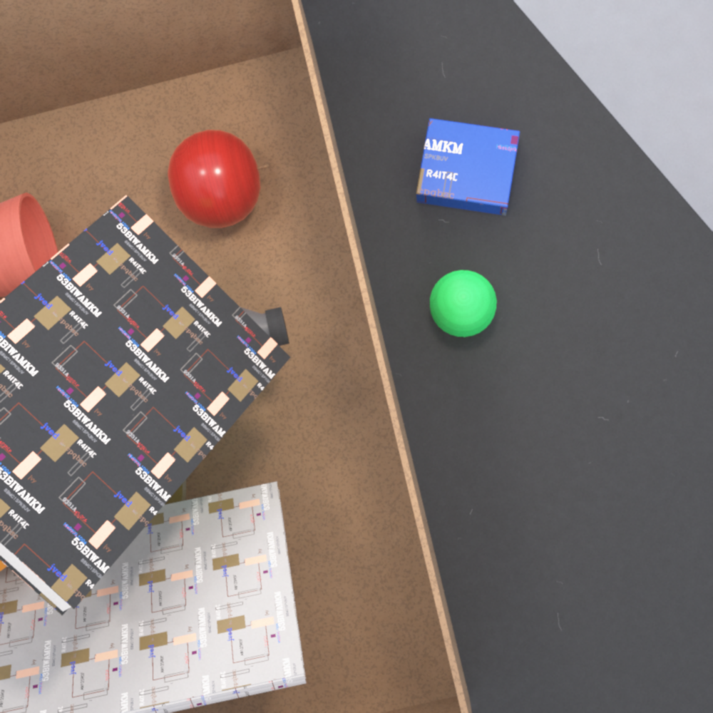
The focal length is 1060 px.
the ball at (463, 303) minus the book at (113, 396) depth: 16.5 cm
the box at (467, 166) camera range: 92.3 cm
depth order the spot at pixel (93, 312) vs the spot at pixel (518, 187) - farther: the spot at pixel (518, 187)
camera-to-spot at pixel (128, 395) distance: 71.7 cm
